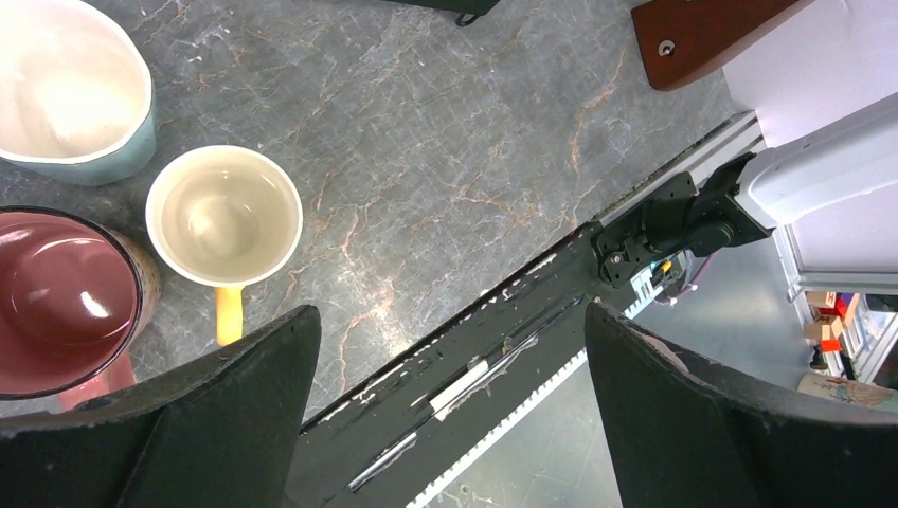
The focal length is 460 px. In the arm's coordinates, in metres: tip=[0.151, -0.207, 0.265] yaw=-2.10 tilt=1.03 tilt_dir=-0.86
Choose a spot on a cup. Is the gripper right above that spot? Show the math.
Cup: pixel (222, 201)
Going straight down, the gripper lands at: (304, 295)
Gap right in the picture ≈ -0.062 m
Gap up in the picture ≈ 0.072 m
Picture right, in the arm's axes = (cos(yaw), sin(yaw)) = (cos(-2.10), sin(-2.10)) = (-0.505, -0.863)
Picture up, in the arm's axes = (-sin(yaw), cos(yaw)) = (0.863, -0.505)
Move = gap right × picture right + gap up × picture up = -0.062 × (-0.505, -0.863) + 0.072 × (0.863, -0.505) = (0.093, 0.017) m
New position = tip + move = (0.151, -0.207) + (0.093, 0.017) = (0.244, -0.190) m
Length of the move = √(0.093² + 0.017²) = 0.095 m
Lined up (within 0.02 m)? 0.095 ≥ 0.02, so no
